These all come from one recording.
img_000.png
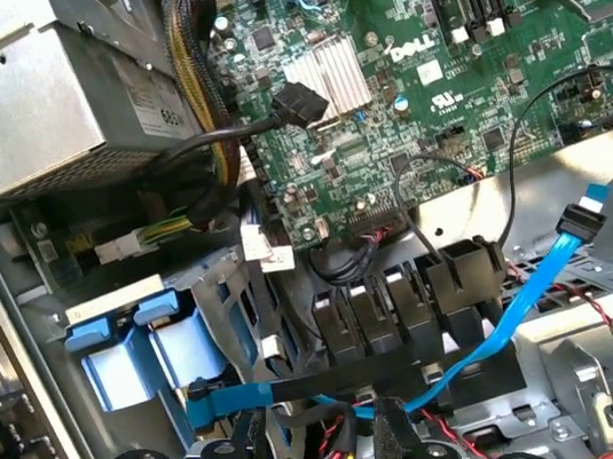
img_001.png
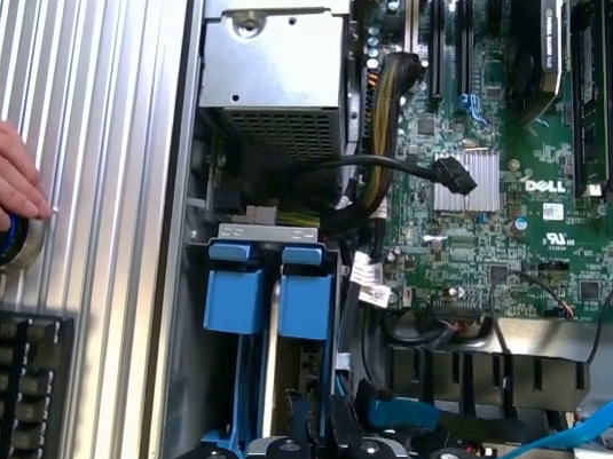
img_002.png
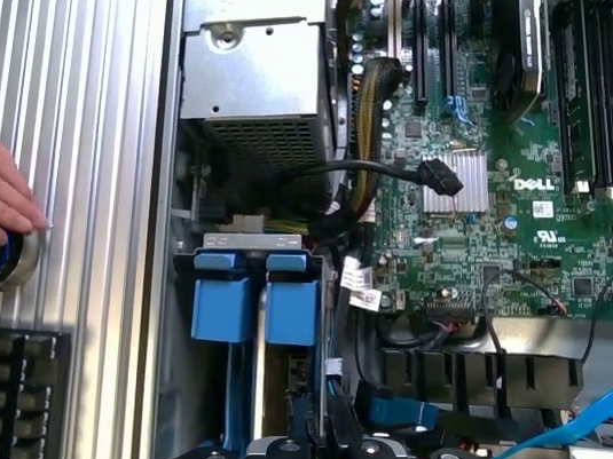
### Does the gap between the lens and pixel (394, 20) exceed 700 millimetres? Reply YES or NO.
NO.

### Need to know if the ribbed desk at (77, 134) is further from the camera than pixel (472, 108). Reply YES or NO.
YES.

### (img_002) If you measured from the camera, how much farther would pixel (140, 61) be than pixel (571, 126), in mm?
86 millimetres.

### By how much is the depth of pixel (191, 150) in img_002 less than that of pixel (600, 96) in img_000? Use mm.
65 millimetres.

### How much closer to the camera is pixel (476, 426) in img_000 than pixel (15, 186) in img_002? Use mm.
124 millimetres.

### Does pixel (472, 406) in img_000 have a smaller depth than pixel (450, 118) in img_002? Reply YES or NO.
YES.

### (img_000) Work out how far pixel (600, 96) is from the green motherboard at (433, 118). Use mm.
99 millimetres.

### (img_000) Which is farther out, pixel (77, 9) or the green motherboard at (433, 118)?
The green motherboard at (433, 118).

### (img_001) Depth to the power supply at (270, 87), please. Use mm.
200 millimetres.

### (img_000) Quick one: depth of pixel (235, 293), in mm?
224 millimetres.

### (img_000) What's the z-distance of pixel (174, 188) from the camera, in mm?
281 millimetres.

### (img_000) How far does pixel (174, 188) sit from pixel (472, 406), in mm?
212 millimetres.

